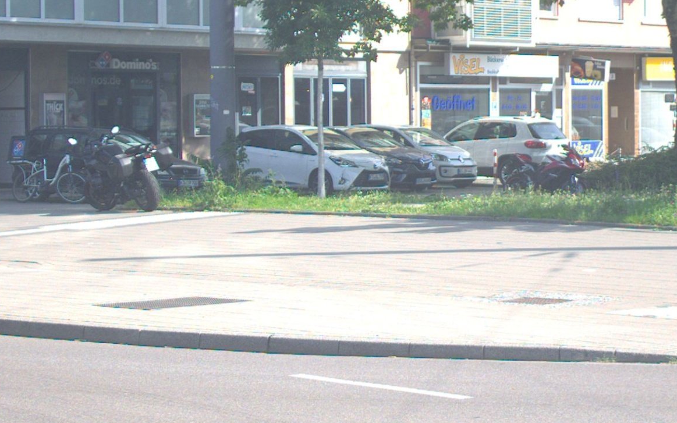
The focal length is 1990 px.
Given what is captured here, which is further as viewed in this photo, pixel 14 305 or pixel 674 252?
pixel 674 252

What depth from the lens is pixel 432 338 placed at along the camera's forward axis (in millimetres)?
12425

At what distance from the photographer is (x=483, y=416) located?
8.98 m

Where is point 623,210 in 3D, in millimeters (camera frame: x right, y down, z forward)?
(3350, -15, 23425)

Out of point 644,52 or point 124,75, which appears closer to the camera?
point 124,75

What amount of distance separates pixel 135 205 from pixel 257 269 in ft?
29.1

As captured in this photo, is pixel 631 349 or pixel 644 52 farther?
pixel 644 52

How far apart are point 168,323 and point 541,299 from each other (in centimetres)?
287

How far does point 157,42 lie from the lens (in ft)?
150

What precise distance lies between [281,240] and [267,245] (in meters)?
0.57

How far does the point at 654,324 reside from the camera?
12.9 m

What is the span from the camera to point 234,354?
11.5 meters

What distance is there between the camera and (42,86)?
144 ft

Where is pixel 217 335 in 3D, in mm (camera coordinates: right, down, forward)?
(-759, 771, 12537)

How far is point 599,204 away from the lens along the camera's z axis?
24.1 metres

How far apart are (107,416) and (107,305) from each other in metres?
5.47

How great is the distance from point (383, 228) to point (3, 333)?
9.38 metres

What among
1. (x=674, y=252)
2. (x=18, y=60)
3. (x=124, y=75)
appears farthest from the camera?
(x=124, y=75)

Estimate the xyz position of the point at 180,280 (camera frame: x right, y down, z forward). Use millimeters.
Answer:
(-1231, 532, 15578)

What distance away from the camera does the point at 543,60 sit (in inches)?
2435

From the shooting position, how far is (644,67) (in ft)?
201

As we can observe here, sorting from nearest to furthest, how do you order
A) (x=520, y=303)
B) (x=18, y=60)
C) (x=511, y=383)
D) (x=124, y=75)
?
(x=511, y=383)
(x=520, y=303)
(x=18, y=60)
(x=124, y=75)

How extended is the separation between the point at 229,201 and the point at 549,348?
14.4m
